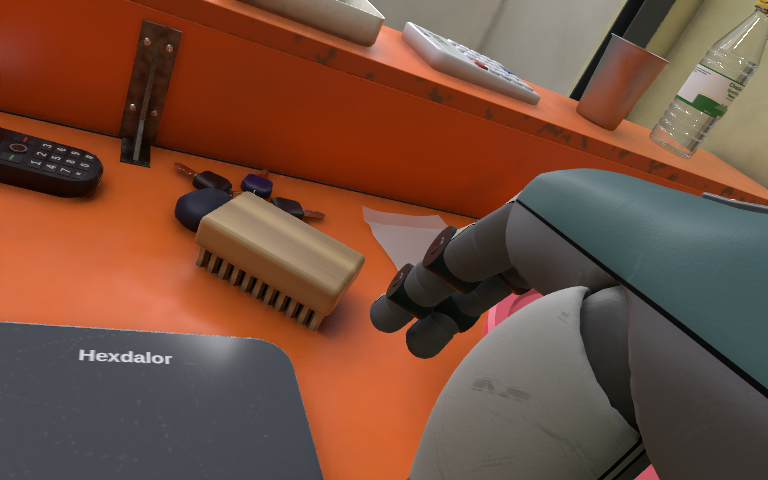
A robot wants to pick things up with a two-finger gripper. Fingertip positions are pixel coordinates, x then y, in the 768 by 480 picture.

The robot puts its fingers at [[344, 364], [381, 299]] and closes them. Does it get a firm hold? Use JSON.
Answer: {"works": false, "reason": "misses"}

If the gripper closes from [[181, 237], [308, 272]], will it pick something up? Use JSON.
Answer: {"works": false, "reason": "finger_hits_object"}

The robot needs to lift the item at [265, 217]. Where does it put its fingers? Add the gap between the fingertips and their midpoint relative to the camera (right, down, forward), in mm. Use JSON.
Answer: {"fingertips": [[243, 297], [353, 283]], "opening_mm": 90, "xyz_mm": [-55, 34, 387]}

